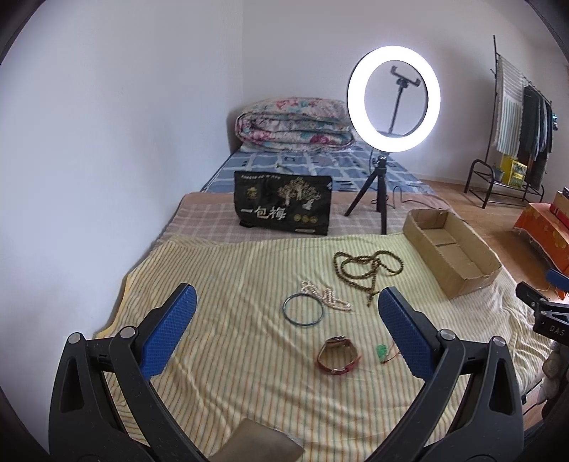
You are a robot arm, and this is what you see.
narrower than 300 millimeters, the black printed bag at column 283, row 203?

Yep

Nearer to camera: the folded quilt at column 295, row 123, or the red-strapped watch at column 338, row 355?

red-strapped watch

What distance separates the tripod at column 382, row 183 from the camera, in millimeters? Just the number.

511

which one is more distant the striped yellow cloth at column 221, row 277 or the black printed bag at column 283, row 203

black printed bag

